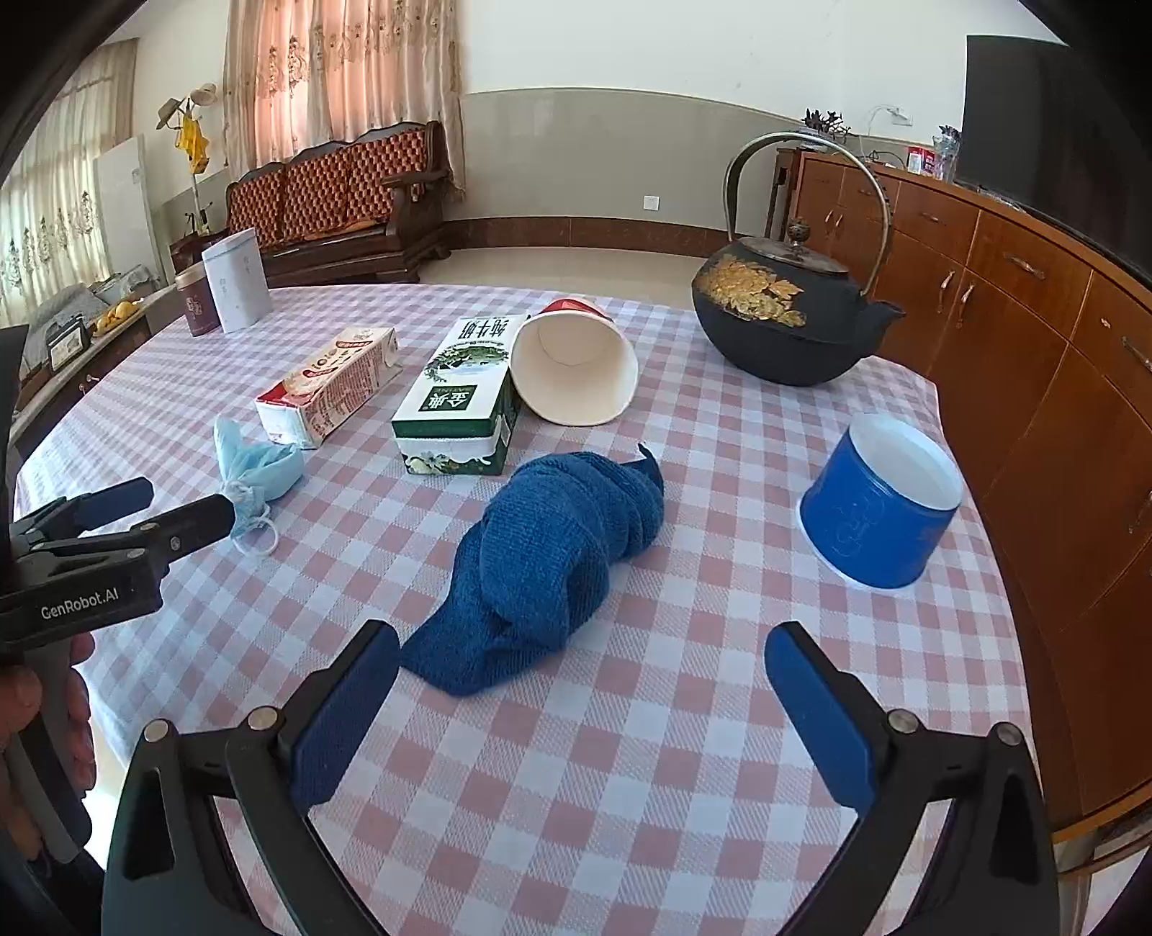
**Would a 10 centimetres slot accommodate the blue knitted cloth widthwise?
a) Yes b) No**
a

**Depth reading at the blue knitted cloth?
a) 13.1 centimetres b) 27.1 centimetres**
a

